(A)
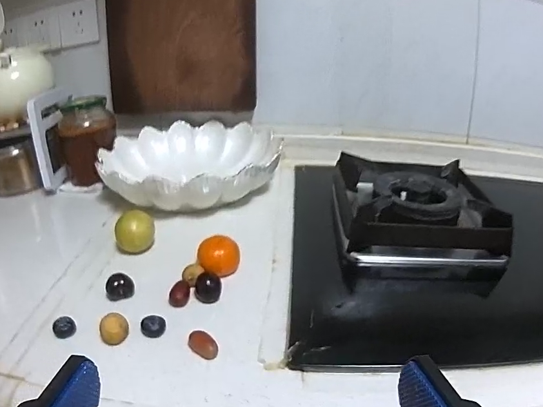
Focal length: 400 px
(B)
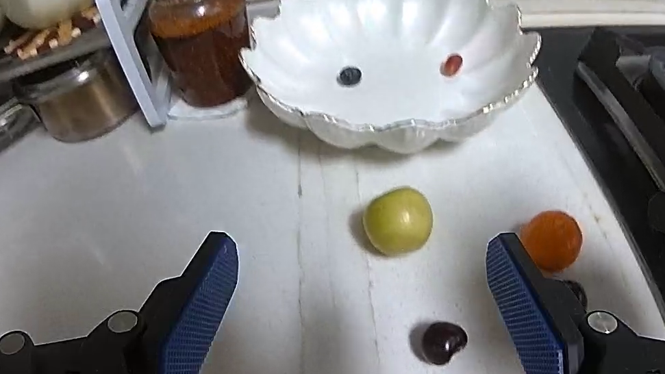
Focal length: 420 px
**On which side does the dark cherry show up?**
right

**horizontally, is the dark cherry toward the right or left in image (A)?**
left

